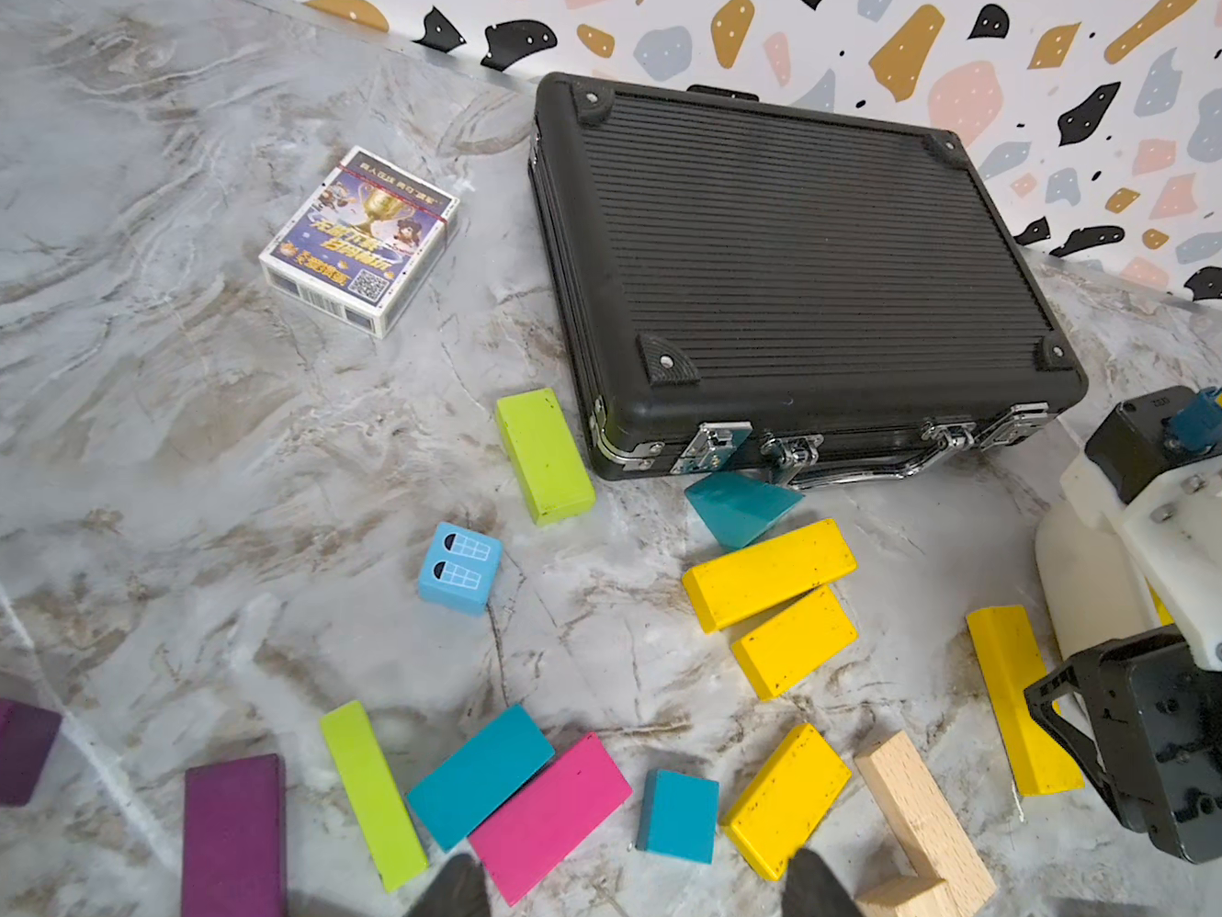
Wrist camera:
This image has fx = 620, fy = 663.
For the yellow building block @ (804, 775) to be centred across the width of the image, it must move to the left.
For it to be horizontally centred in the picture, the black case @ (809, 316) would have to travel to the left.
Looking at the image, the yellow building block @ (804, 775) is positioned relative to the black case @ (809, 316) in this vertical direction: down.
